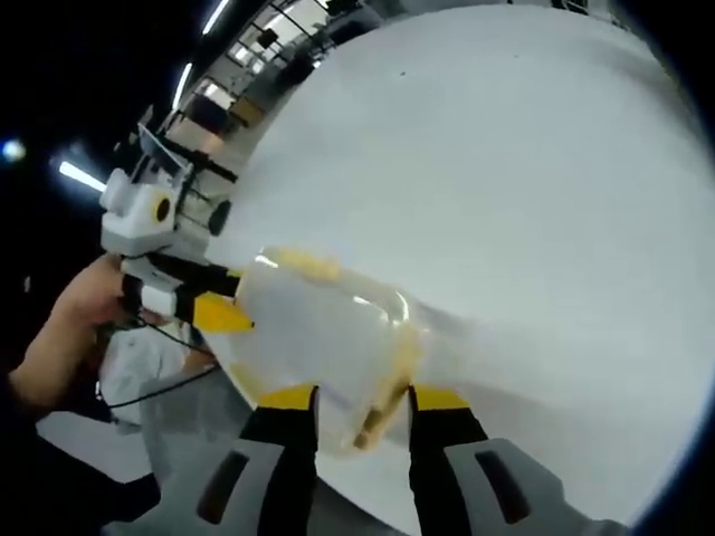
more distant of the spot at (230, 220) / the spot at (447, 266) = The spot at (230, 220)
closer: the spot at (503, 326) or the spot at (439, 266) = The spot at (503, 326)
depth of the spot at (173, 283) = 147 mm
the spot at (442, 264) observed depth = 187 mm
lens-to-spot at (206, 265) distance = 216 mm
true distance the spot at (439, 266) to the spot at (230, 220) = 510 mm
